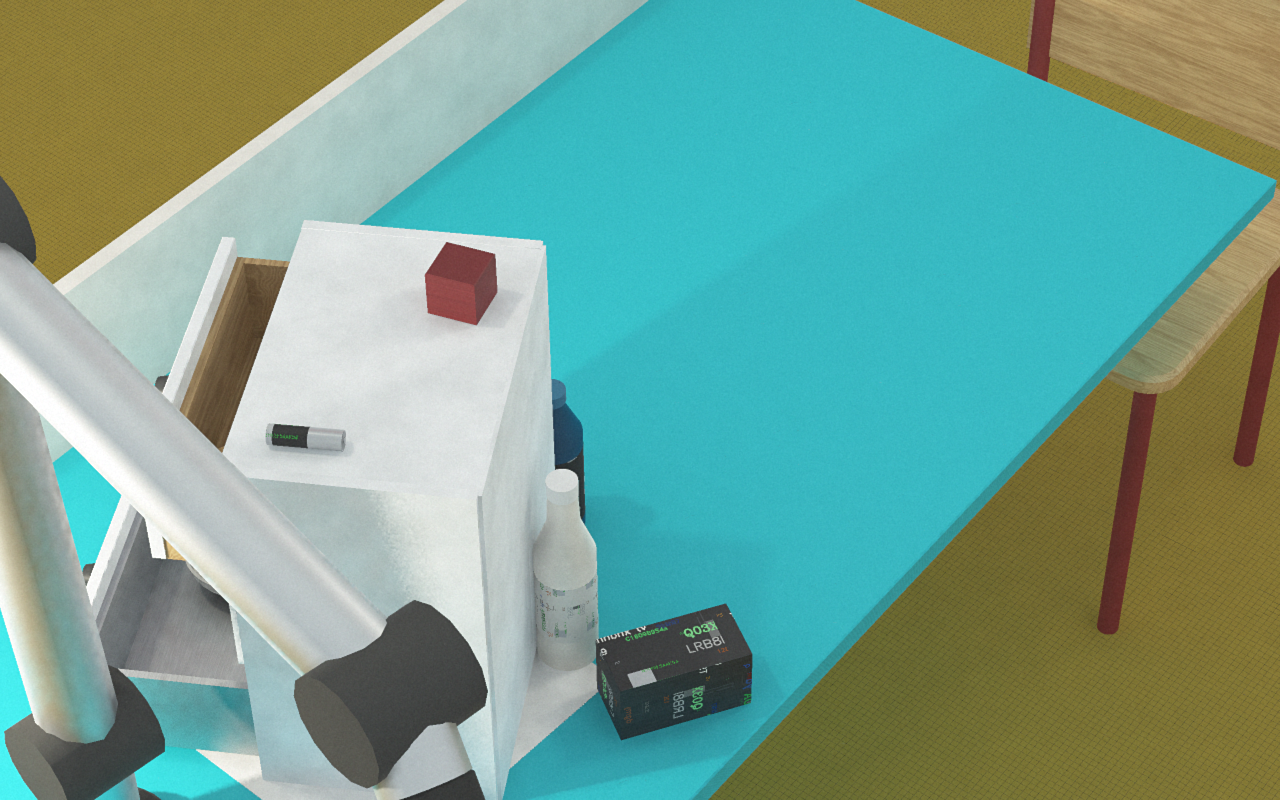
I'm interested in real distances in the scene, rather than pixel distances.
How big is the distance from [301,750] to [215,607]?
0.778 feet

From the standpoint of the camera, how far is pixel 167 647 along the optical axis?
270.8cm

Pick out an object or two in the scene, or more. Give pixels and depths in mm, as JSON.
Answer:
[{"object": "cube", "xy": [461, 283], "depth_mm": 2430}, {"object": "bottle", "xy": [565, 579], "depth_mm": 2612}]

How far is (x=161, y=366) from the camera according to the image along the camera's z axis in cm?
299.5

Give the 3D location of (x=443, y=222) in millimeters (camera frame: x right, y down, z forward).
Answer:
(-223, -202, 3187)

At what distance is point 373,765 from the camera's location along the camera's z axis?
6.406ft

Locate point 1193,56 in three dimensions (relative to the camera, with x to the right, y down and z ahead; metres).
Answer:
(0.695, -0.432, 3.523)

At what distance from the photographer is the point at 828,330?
3051 mm

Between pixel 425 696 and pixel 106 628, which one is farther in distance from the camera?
pixel 106 628

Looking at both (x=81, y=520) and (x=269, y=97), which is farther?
(x=269, y=97)

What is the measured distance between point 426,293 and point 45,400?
498 millimetres

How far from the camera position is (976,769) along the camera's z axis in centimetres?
349.1

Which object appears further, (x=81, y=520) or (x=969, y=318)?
(x=969, y=318)

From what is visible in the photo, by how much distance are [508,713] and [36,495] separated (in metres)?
0.552

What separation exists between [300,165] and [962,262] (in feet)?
2.430

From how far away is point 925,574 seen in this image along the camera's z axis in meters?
3.729

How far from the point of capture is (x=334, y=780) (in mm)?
2593

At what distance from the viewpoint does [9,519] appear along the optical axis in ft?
7.261
